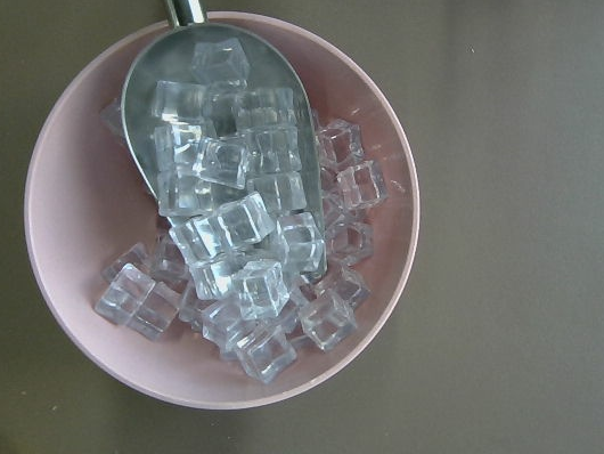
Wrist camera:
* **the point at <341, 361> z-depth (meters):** 0.264
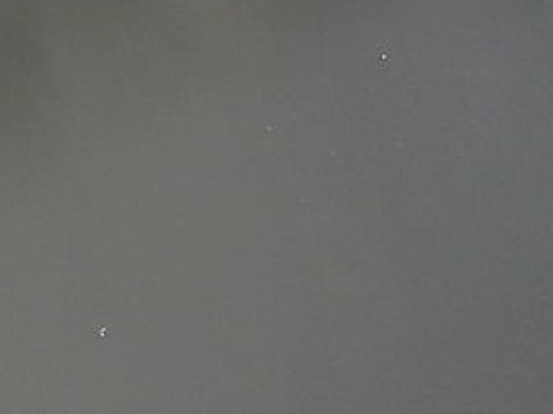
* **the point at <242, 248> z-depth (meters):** 0.399
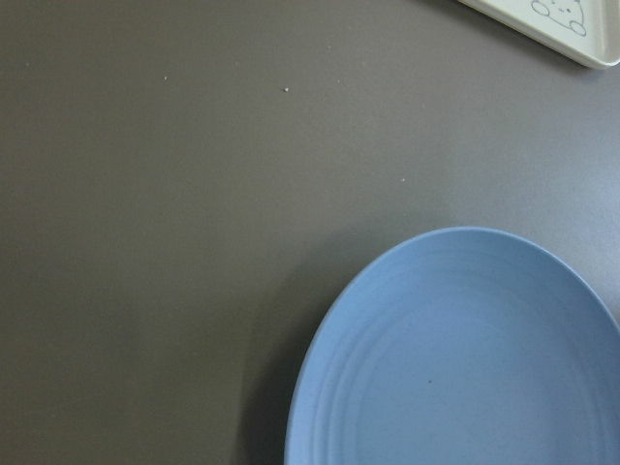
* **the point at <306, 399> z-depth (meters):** 0.199
